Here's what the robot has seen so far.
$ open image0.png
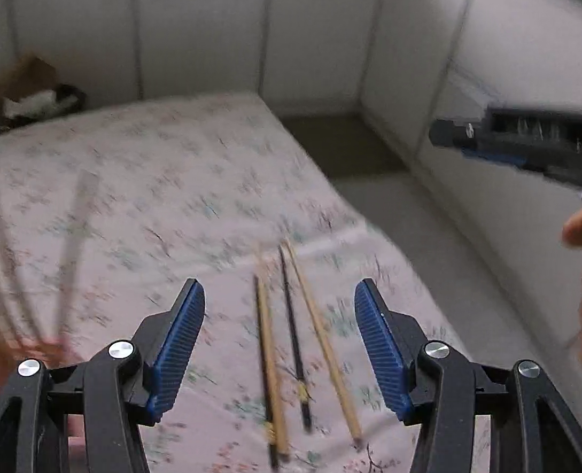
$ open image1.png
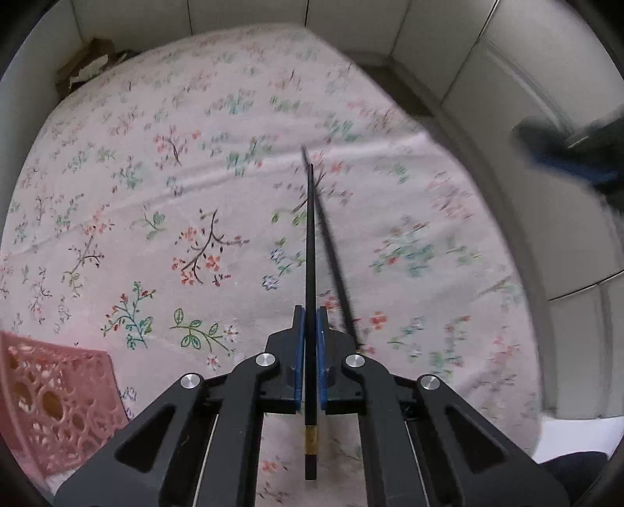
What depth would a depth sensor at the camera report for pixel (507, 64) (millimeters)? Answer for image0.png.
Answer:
562 millimeters
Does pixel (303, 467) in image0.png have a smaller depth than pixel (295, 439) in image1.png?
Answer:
no
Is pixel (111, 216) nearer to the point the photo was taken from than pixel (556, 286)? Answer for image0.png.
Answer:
yes
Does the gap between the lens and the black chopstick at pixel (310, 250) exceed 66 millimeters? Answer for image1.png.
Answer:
yes
